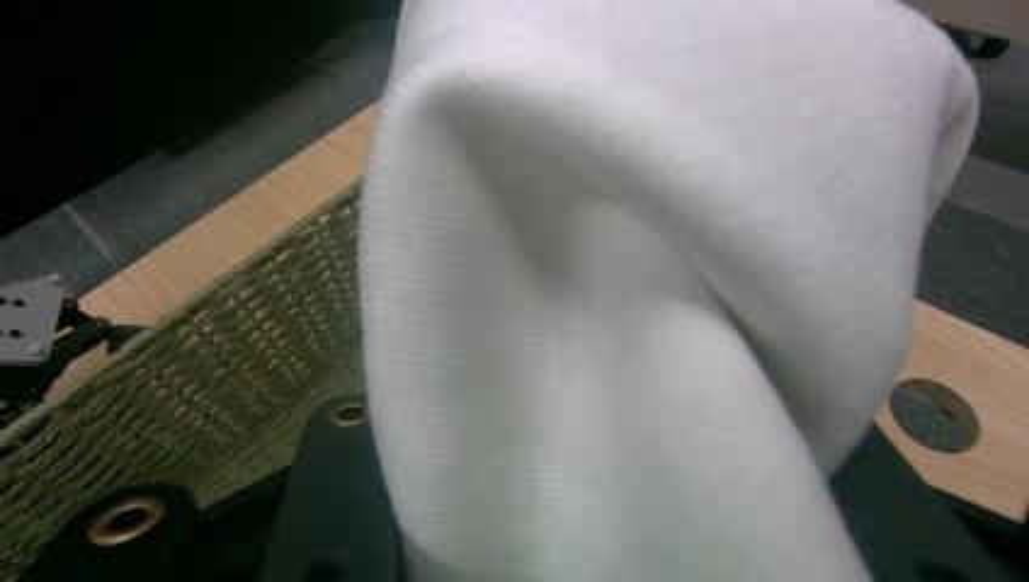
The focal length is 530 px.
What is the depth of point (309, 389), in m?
0.357
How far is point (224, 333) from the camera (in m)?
0.285
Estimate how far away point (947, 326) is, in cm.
36.4
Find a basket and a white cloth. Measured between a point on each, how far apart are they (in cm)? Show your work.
Basket: at (183, 418), depth: about 29.1 cm
White cloth: at (663, 168), depth: about 5.3 cm
Difference across the image: about 21.5 cm
Depth difference = 29.1 - 5.3 = 23.8 cm
Distance = sqrt(difference across the image^2 + depth difference^2) = sqrt(21.5^2 + 23.8^2) = 32.1 cm
